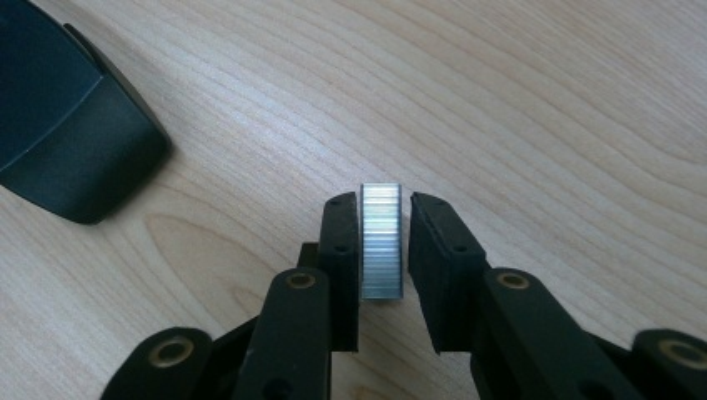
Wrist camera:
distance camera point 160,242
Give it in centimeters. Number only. 12.1
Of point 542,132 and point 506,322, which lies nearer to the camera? point 506,322
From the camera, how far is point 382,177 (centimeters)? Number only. 12.4
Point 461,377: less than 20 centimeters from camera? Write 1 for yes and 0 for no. 1
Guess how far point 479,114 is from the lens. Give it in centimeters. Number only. 12.9
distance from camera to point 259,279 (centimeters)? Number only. 11.8
